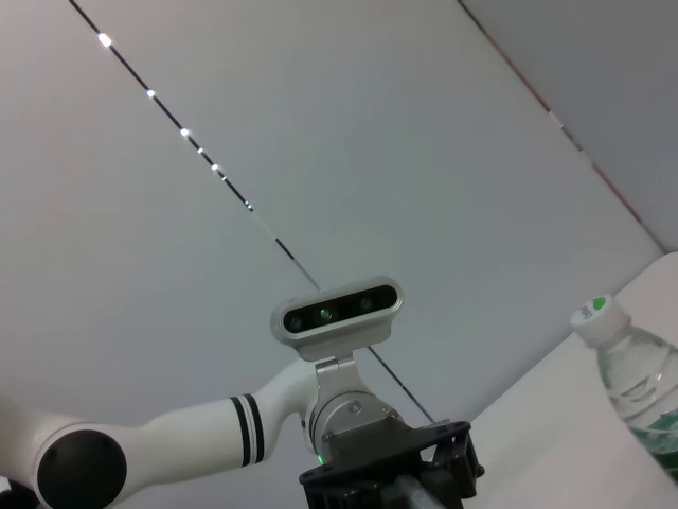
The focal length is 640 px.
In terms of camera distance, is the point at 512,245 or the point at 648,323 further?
the point at 512,245

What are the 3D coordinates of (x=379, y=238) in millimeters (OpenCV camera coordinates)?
(45, -25, 862)

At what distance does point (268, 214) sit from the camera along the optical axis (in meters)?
0.843

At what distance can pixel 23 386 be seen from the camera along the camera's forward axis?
0.806m

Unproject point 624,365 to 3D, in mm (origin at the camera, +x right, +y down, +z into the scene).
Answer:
(174, 68, 405)

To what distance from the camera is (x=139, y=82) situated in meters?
0.808

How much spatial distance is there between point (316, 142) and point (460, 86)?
209 mm

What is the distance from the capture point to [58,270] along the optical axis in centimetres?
80.5

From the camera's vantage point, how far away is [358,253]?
0.860m

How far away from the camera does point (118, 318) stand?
817 millimetres

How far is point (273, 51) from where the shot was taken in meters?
0.836

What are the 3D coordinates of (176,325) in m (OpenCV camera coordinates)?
(-0.218, 0.088, 0.828)

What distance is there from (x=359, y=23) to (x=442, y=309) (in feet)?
1.296

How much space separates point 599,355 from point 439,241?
0.463 metres

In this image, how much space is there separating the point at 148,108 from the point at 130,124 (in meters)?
0.030

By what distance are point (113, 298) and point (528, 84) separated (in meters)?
0.613

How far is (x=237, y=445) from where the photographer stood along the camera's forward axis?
491 mm

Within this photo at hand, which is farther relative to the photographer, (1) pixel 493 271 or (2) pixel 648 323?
(1) pixel 493 271

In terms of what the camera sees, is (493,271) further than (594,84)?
Yes

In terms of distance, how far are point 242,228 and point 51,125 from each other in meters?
0.262

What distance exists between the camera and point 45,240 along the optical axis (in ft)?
2.628
